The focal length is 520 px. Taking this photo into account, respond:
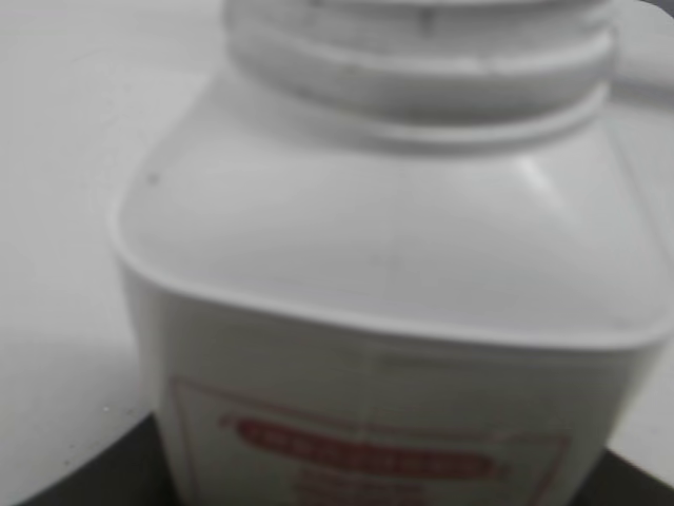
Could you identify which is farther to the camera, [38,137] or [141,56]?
[141,56]

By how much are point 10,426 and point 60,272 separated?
53 mm

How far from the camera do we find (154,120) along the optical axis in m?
0.238

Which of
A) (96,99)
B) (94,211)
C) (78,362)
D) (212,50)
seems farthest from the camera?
(212,50)

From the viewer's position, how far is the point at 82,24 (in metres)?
0.315

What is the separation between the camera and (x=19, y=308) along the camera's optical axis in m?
0.150

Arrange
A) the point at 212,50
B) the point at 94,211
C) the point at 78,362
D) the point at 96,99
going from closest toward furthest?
the point at 78,362 < the point at 94,211 < the point at 96,99 < the point at 212,50

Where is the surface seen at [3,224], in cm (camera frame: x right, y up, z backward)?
(-11.3, 0.4, -17.7)

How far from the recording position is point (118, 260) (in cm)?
17.8

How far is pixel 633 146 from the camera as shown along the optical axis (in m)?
0.261

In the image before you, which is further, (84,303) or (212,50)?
(212,50)

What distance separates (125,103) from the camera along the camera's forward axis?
0.811ft

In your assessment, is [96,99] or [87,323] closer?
[87,323]

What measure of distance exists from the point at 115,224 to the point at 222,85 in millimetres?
115

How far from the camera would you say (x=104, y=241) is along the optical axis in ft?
0.570

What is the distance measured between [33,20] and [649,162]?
35.0 centimetres

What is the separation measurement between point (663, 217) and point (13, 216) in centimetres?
25.0

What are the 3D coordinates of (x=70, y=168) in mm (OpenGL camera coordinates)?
(-105, 26, -205)

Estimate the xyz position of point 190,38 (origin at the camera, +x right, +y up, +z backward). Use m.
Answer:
(-0.089, 0.119, -0.315)

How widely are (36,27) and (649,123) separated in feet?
1.145

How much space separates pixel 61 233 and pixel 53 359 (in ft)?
0.176

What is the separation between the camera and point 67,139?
0.220 metres

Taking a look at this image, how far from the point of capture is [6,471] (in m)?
0.114
